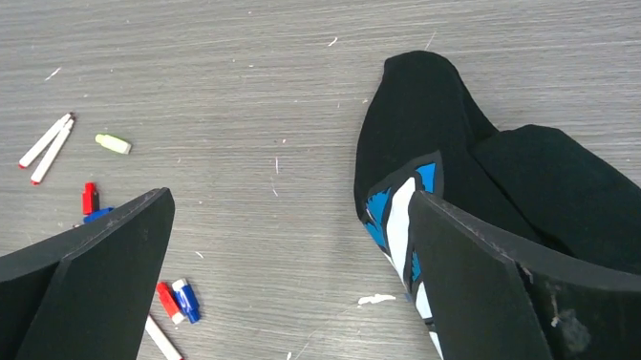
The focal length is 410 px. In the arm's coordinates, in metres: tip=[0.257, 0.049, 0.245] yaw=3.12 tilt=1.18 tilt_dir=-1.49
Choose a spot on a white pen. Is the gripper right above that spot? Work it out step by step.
White pen: at (63, 135)
Where the gripper would land: (356, 244)
Offset right in the picture ≈ -0.323 m
Offset up in the picture ≈ 0.126 m
Picture right, in the arm's axes = (cos(yaw), sin(yaw)) = (cos(3.12), sin(3.12)) = (-1.000, 0.022)
Picture up, in the arm's axes = (-sin(yaw), cos(yaw)) = (-0.022, -1.000)
Move = offset right * picture right + offset up * picture up = -0.323 * (-1.000, 0.022) + 0.126 * (-0.022, -1.000) = (0.320, -0.133) m
New position = tip + move = (0.257, 0.049) + (0.320, -0.133) = (0.577, -0.084) m
Length of the move = sqrt(0.320^2 + (-0.133)^2) = 0.347 m
Lined up (within 0.02 m)? 0.347 >= 0.02, so no
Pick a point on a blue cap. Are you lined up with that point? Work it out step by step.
Blue cap: at (183, 293)
Where the gripper would land: (356, 244)
Offset right in the picture ≈ -0.160 m
Offset up in the picture ≈ -0.041 m
Picture right, in the arm's axes = (cos(yaw), sin(yaw)) = (cos(3.12), sin(3.12)) = (-1.000, 0.022)
Picture up, in the arm's axes = (-sin(yaw), cos(yaw)) = (-0.022, -1.000)
Move = offset right * picture right + offset up * picture up = -0.160 * (-1.000, 0.022) + (-0.041) * (-0.022, -1.000) = (0.161, 0.037) m
New position = tip + move = (0.257, 0.049) + (0.161, 0.037) = (0.418, 0.086) m
Length of the move = sqrt(0.161^2 + 0.037^2) = 0.165 m
Lined up (within 0.02 m)? 0.165 >= 0.02, so no
